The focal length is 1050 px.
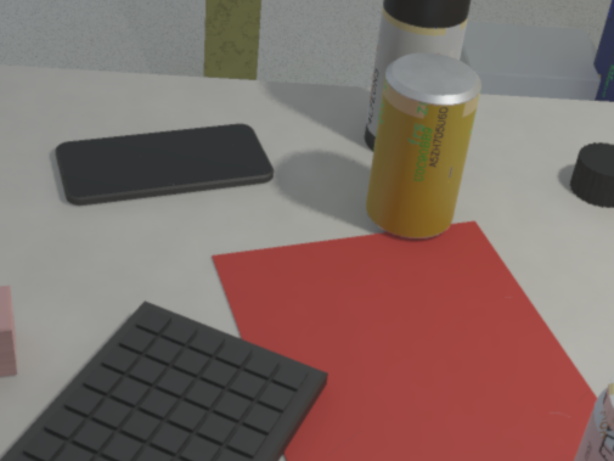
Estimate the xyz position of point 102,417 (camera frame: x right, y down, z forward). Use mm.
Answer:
(-115, 105, 588)

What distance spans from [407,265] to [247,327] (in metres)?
0.133

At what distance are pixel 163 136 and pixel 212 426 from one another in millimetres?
311

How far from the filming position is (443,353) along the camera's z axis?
2.219ft

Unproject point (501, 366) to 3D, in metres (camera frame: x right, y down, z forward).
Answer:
(0.124, 0.087, 0.671)

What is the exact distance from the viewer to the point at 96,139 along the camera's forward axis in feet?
2.697

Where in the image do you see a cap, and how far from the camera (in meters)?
[604,175], 0.804 meters

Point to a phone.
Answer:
[161,163]

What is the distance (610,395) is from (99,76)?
22.02 inches

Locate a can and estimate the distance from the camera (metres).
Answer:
(421, 144), 0.711 metres

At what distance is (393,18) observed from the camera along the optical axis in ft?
2.563

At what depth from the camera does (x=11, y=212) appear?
29.71 inches

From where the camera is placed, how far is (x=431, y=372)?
0.662m

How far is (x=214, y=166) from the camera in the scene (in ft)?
2.648

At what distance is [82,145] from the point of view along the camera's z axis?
2.670 feet

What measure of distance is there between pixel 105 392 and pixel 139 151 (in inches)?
10.31

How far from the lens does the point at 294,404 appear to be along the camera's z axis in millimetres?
612
